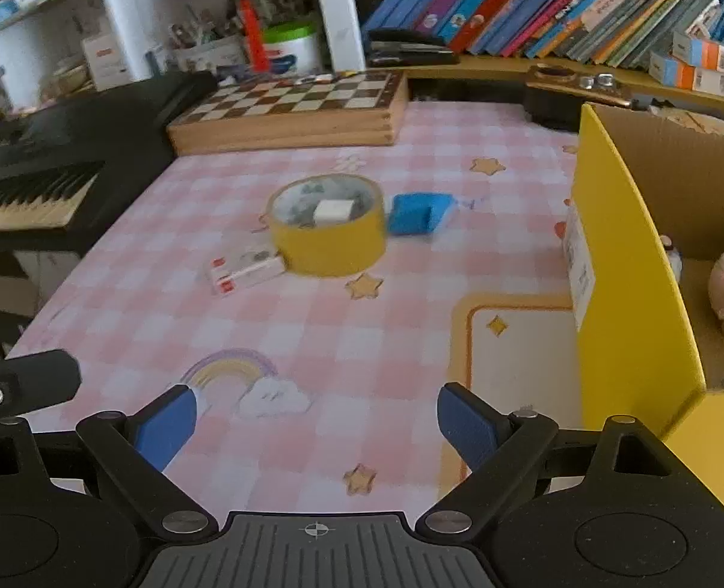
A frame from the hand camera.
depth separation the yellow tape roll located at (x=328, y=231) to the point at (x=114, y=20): 28.0 centimetres
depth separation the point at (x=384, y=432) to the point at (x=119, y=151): 27.3 centimetres
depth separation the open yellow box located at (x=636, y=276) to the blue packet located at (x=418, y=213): 17.8 centimetres
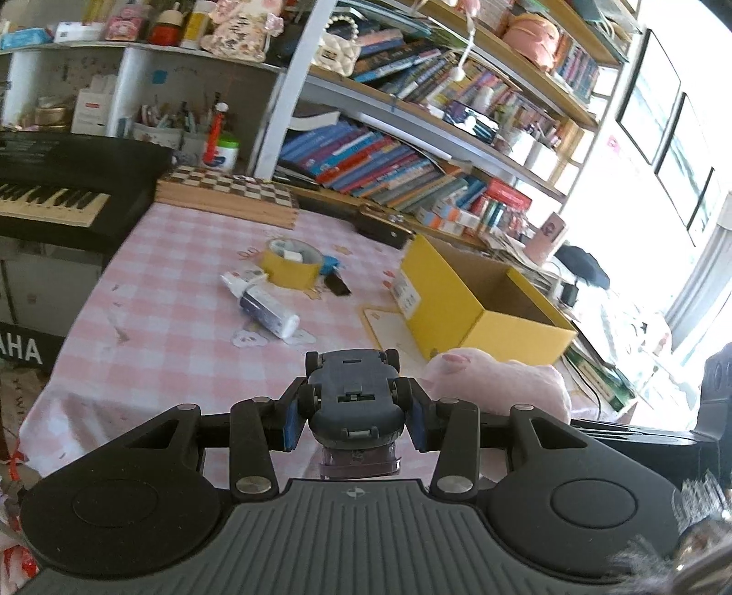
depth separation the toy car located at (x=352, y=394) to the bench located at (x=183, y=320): 22.2 centimetres
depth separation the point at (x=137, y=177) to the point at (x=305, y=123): 18.5 centimetres
